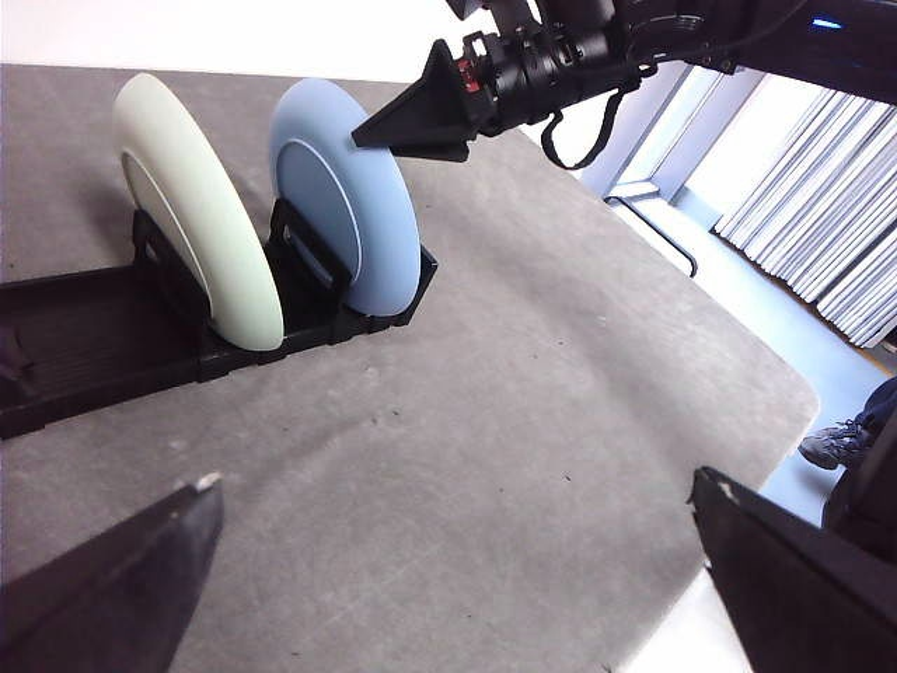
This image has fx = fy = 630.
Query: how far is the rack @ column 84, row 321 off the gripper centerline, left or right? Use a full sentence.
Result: The sideways correction needed to align the end effector with the rack @ column 84, row 321 is 27.3 cm to the left.
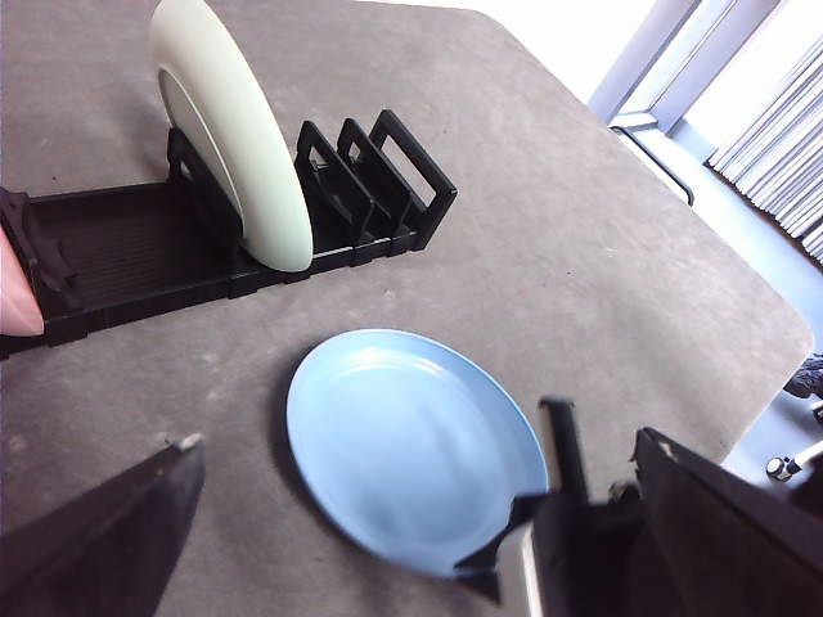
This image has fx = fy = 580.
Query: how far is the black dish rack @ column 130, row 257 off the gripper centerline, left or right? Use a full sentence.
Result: The sideways correction needed to align the end effector with the black dish rack @ column 130, row 257 is 21.8 cm to the left.
